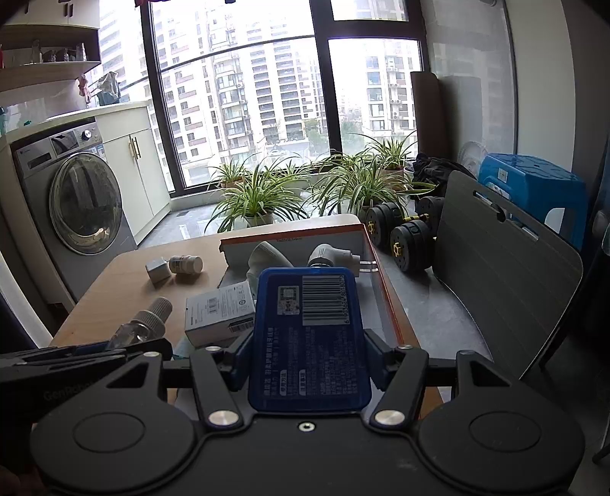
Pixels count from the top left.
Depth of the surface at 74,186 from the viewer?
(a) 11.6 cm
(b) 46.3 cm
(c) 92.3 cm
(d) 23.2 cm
(c)
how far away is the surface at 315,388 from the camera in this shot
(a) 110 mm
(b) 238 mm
(a)
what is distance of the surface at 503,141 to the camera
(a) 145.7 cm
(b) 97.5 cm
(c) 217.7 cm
(b)
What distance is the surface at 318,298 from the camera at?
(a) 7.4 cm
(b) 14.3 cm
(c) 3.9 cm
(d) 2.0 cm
(b)
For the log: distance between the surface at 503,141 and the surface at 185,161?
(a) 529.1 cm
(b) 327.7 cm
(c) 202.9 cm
(c)
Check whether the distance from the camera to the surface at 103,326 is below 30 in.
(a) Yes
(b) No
(a)
